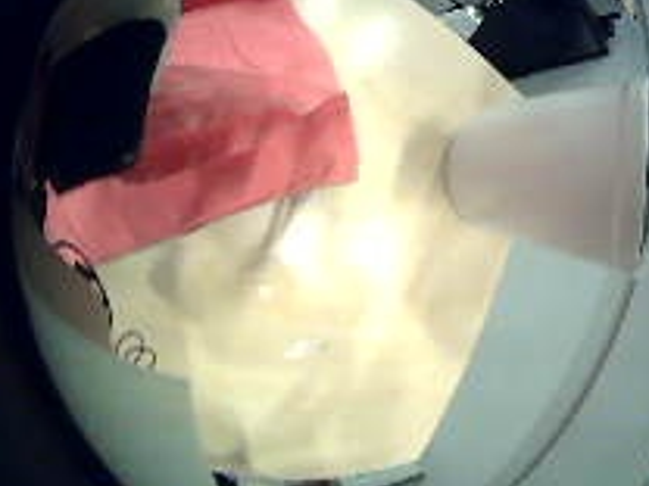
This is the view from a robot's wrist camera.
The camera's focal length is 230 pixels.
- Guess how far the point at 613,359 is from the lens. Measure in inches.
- 10.6 in
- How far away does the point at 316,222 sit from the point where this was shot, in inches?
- 9.3 in
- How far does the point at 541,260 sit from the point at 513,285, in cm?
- 13.5 cm
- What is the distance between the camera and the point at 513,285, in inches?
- 24.1 in
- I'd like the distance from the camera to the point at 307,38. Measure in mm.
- 165 mm
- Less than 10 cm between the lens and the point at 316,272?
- no
